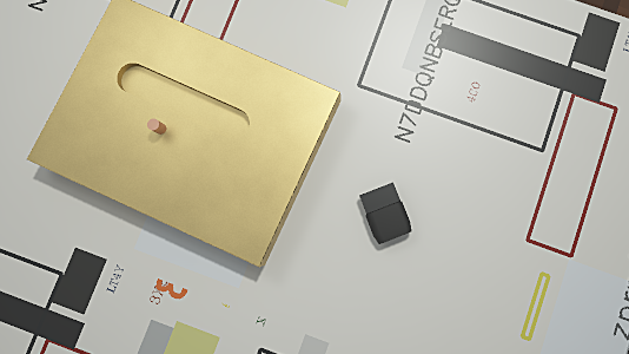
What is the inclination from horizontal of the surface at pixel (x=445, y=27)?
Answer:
roughly 0 deg
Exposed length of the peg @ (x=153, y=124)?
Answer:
roughly 0.5 inches
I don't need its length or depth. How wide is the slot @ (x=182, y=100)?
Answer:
roughly 0.8 inches
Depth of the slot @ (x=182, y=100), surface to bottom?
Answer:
roughly 0.3 inches
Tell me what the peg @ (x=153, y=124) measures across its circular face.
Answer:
roughly 0.3 inches
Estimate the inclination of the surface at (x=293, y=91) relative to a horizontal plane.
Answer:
roughly 0 deg
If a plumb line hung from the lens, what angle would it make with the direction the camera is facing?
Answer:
roughly 7 deg
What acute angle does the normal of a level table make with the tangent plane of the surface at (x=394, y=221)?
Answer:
roughly 90 deg
